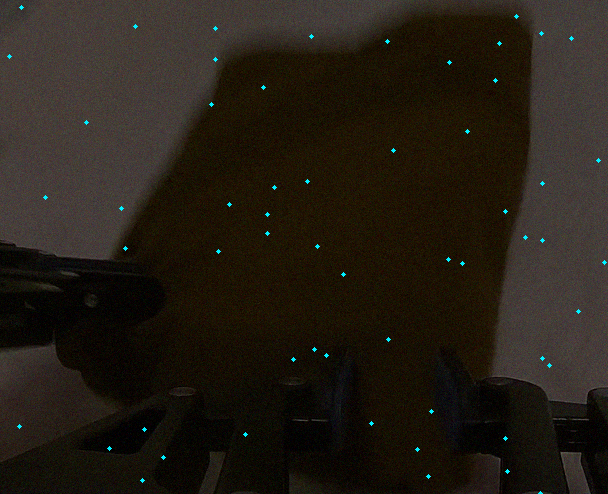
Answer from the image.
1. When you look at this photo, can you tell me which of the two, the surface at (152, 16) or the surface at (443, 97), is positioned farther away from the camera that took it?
surface at (152, 16)
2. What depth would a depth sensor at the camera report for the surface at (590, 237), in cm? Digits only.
21.6
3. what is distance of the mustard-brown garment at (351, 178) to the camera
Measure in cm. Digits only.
25.8
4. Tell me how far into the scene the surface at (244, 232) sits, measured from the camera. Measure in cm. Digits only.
26.0
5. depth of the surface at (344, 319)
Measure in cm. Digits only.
21.9
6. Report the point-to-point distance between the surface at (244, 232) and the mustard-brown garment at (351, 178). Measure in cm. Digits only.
6.3
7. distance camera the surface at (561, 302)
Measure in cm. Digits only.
20.6
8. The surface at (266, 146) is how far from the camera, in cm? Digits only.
28.8
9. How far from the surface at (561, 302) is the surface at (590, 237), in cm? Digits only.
4.0
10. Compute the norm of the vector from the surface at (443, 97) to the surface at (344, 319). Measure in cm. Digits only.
14.2
